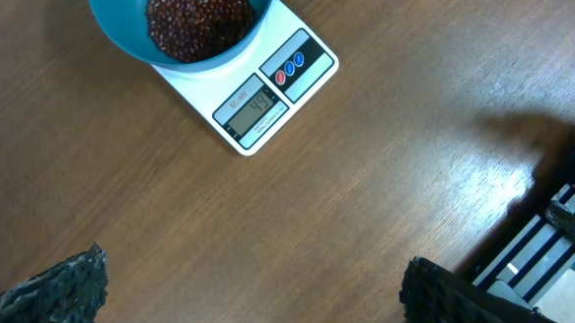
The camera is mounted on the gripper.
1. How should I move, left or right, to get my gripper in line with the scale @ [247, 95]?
left
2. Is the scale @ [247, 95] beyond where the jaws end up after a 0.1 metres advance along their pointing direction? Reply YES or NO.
YES
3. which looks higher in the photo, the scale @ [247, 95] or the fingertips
the scale @ [247, 95]
